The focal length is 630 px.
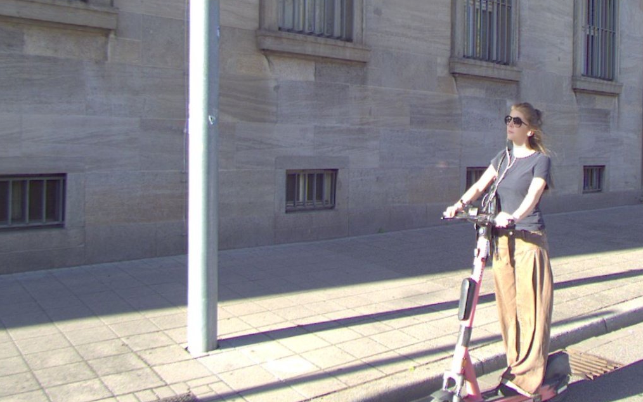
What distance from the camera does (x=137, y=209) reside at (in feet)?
22.9

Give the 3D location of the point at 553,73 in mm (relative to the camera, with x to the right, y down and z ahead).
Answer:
(4266, -2230, 11033)

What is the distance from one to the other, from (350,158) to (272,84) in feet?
4.89

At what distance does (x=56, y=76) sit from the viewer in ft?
21.1

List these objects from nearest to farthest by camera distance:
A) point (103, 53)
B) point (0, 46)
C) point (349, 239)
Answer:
point (0, 46) → point (103, 53) → point (349, 239)

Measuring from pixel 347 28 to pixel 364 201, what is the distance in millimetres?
2305

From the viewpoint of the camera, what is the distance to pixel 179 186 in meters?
7.23

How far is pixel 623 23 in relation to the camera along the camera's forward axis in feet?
40.1

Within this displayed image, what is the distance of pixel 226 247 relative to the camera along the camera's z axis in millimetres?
7527

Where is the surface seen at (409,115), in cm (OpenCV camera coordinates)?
(130, -121, 911)

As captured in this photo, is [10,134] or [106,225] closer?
[10,134]

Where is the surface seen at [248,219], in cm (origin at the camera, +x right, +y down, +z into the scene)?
(-85, 21, 775)

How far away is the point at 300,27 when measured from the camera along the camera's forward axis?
26.7 ft

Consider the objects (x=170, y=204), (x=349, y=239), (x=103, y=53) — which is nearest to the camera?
(x=103, y=53)

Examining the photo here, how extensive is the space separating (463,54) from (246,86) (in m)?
3.75

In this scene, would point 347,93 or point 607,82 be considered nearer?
point 347,93

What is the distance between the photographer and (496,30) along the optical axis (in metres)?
10.4

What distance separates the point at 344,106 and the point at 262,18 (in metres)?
1.58

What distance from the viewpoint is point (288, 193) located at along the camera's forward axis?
8259mm

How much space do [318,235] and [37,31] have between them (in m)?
3.93

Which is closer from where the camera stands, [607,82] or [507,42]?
[507,42]

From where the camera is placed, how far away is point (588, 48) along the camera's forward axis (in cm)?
1149

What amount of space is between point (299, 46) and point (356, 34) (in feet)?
3.16
